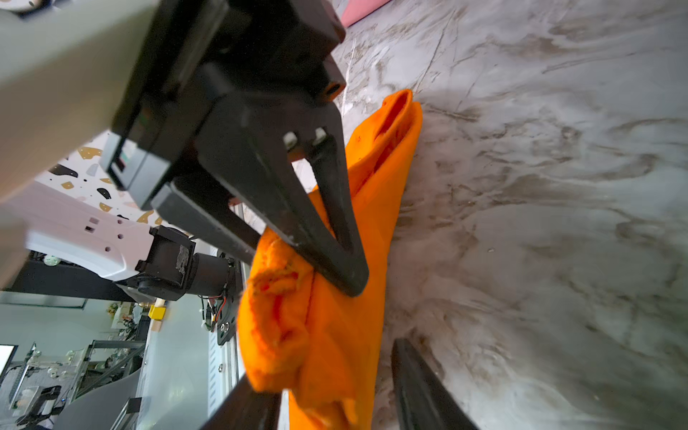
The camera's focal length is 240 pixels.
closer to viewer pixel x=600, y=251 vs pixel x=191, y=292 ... pixel x=600, y=251
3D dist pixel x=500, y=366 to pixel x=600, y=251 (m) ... 0.077
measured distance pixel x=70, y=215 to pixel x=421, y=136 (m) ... 0.370
